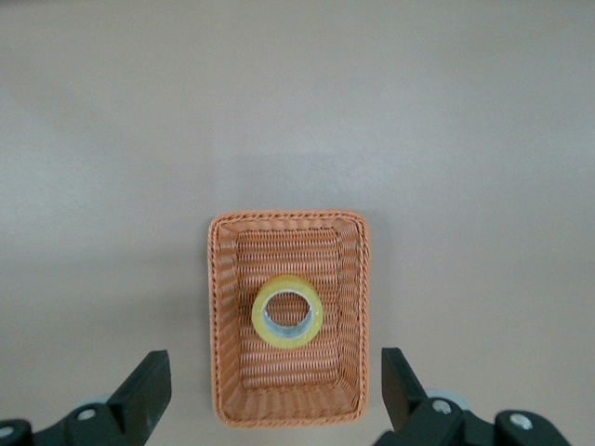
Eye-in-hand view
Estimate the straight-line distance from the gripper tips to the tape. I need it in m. 0.430 m
